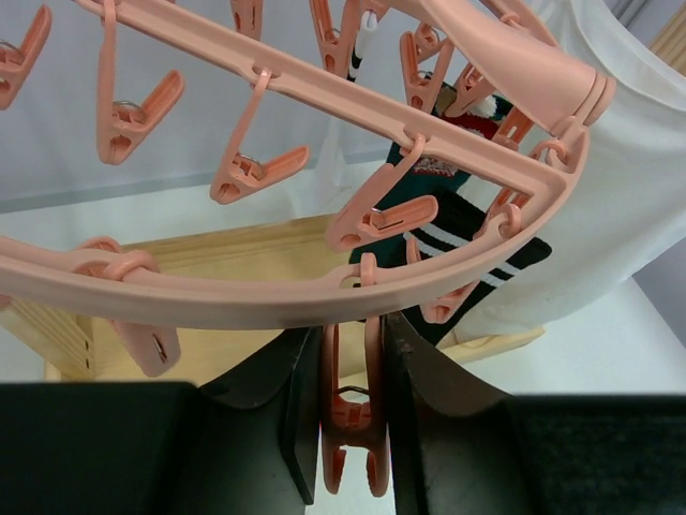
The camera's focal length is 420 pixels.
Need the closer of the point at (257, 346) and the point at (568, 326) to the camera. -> point at (257, 346)
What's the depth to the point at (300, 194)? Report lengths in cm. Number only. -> 65.8
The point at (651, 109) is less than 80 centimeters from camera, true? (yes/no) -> yes
